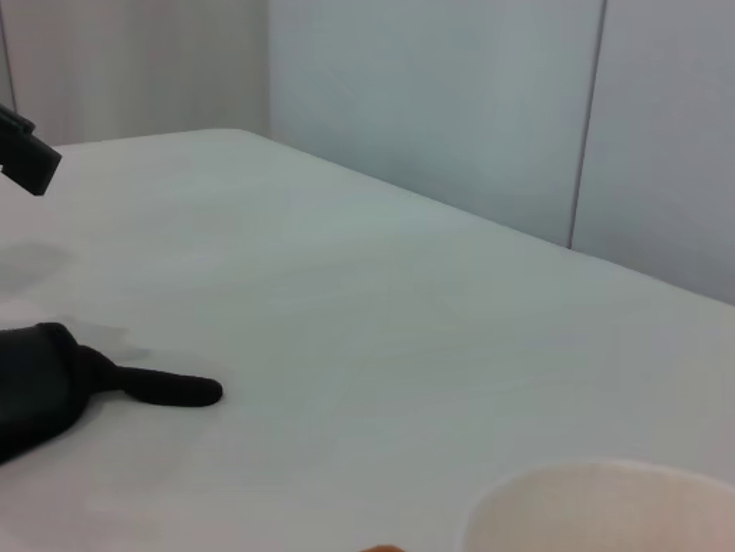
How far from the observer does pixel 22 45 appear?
5.377 feet

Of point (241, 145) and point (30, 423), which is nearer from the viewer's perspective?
point (30, 423)

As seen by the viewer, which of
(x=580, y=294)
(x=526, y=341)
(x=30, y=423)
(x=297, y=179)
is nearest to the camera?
(x=30, y=423)

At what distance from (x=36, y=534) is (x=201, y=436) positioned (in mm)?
71

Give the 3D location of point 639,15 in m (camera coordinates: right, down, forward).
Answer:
(0.157, -0.151, 0.508)

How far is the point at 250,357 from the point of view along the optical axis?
389mm

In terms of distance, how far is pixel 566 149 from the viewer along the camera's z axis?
56.9cm

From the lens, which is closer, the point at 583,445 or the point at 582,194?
the point at 583,445

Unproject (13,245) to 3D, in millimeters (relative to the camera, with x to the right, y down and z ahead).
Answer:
(-204, -17, 510)

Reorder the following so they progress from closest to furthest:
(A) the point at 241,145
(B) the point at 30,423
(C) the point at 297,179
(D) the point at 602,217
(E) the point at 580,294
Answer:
(B) the point at 30,423 → (E) the point at 580,294 → (D) the point at 602,217 → (C) the point at 297,179 → (A) the point at 241,145

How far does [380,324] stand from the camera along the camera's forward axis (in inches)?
16.86

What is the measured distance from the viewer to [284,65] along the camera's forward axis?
814 mm

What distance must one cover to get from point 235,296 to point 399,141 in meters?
0.291

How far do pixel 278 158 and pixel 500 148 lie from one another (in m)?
0.205

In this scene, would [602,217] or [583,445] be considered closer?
[583,445]

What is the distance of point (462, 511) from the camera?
0.288 metres

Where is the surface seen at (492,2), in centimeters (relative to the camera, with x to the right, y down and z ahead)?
(8.5, -18.5, 59.6)

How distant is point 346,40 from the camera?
0.732 meters

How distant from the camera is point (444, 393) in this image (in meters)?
0.364

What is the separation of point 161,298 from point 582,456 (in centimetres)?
23.0

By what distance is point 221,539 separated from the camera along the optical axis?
270 mm

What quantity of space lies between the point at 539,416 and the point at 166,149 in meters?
0.486

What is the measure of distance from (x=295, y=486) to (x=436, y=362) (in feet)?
0.374
